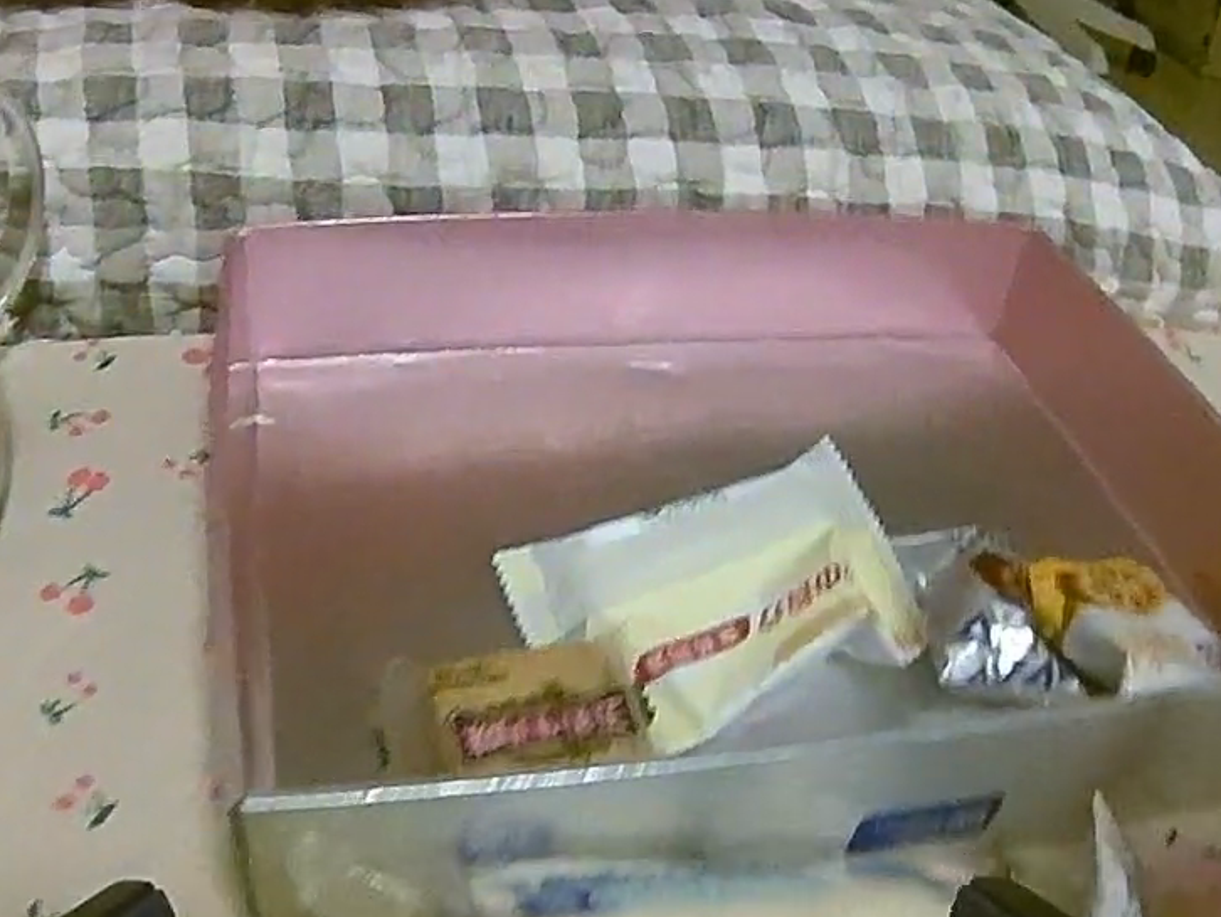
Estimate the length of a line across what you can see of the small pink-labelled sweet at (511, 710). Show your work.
True size: about 3.9 cm
Endpoints: (431, 721), (633, 694)
Apparent size = sqrt((633 - 431)^2 + (721 - 694)^2) = 204 px
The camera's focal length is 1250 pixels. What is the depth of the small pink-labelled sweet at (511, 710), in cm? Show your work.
Depth = focal length * true size / apparent size = 1250 * 3.9 / 204 = 23.9 cm
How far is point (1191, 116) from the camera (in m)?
1.74
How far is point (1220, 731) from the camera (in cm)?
23.4
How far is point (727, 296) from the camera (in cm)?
36.9
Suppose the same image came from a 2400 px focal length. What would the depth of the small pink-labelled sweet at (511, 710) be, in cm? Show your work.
Depth = focal length * true size / apparent size = 2400 * 3.9 / 204 = 45.9 cm
